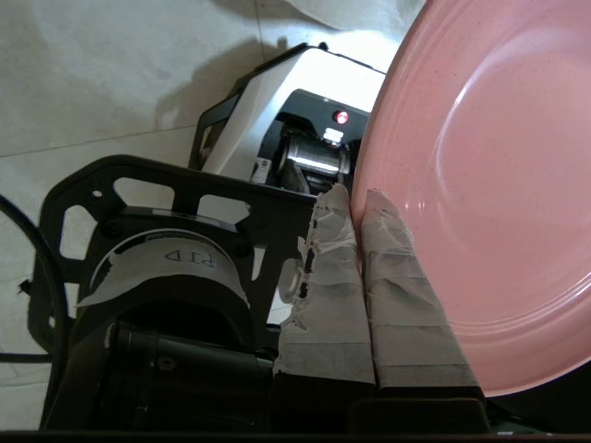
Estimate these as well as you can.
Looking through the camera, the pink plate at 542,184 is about 16.8 cm away.
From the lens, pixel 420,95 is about 13.3 cm away.
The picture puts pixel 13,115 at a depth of 97.4 cm.
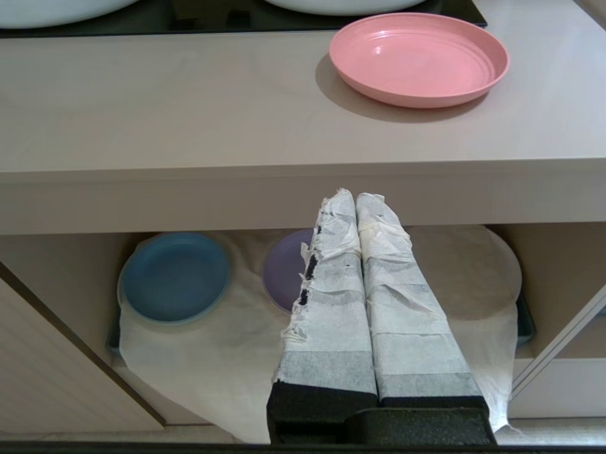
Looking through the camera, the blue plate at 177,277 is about 77.9 cm away.
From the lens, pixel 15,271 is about 52.4 cm away.
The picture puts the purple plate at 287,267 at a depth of 77.7 cm.
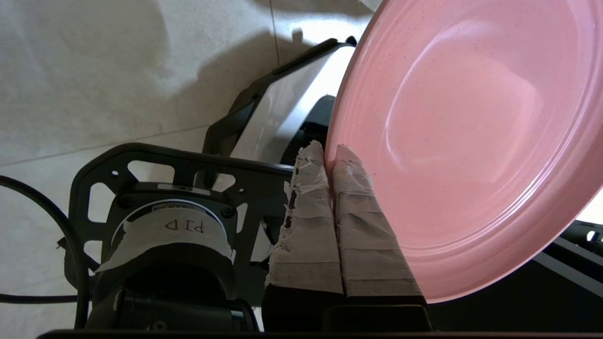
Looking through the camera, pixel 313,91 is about 48.3 cm away.
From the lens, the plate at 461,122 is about 16.4 cm away.
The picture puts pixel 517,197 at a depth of 19.4 cm.
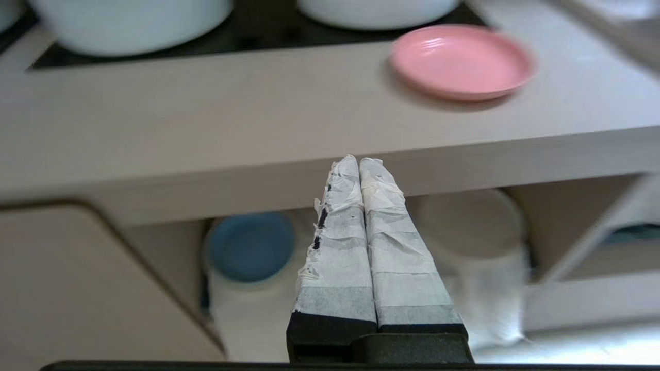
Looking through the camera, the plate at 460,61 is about 51.2 cm away.
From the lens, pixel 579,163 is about 45.1 cm away.
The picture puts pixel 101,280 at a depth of 50.8 cm.
